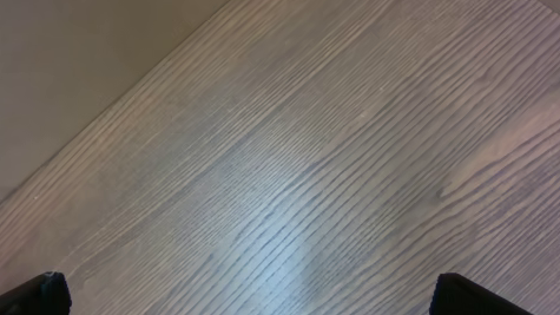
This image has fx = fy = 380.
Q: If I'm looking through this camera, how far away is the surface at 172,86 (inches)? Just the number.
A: 20.5
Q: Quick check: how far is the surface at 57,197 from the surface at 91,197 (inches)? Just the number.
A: 2.1
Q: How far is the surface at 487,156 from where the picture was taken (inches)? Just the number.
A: 17.9
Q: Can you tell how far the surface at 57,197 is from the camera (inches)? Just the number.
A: 19.8
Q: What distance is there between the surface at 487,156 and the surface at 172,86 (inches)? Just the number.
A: 15.8
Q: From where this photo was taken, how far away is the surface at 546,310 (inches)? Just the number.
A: 16.3
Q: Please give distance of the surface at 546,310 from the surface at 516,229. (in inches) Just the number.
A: 3.3
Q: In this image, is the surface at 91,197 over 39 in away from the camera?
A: No.
